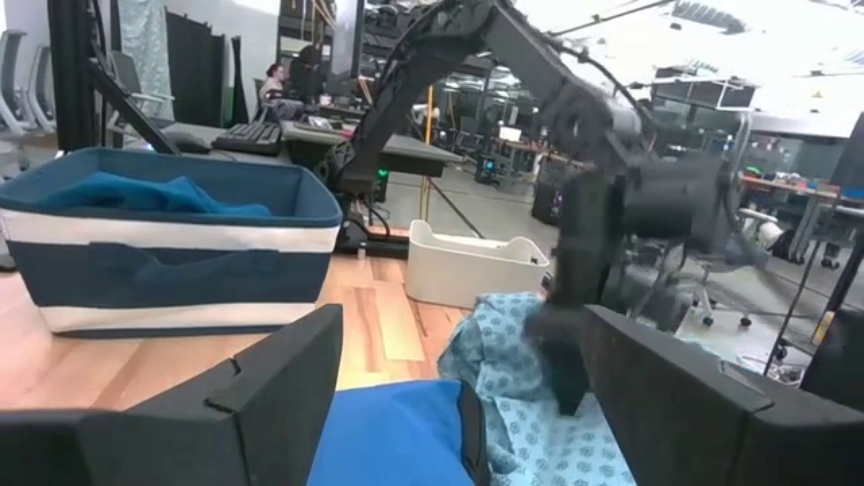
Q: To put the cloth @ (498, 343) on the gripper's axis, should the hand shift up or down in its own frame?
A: Move the gripper down.
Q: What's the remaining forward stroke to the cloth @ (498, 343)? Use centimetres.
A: Around 22 centimetres forward.
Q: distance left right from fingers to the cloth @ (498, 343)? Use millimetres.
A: About 49 millimetres right.
